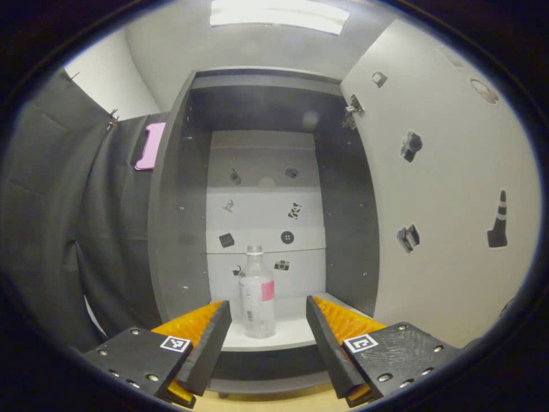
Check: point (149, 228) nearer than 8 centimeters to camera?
no
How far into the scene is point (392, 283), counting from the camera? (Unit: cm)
Somewhere near 23.4 centimeters.
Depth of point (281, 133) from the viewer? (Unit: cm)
Looks like 62.7 centimeters.
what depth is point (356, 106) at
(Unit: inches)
About 12.4 inches from the camera.
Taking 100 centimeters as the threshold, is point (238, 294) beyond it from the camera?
no
